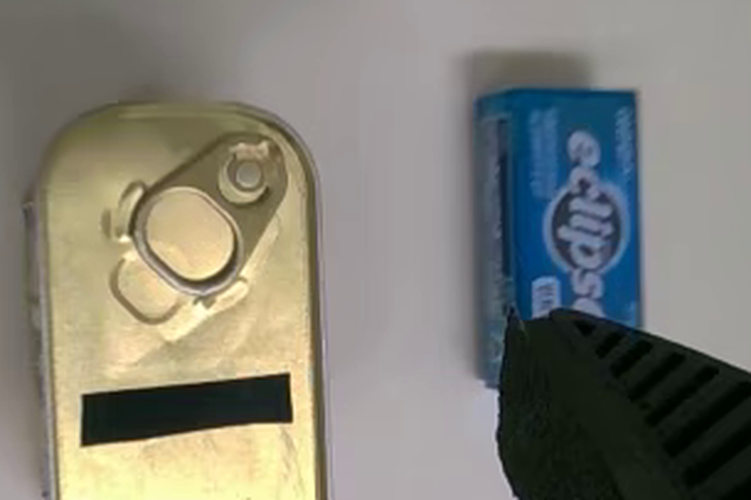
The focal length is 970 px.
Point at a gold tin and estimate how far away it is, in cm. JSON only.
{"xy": [173, 213], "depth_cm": 18.2}
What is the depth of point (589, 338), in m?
0.11
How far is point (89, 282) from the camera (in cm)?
18.0
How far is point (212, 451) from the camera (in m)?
0.19
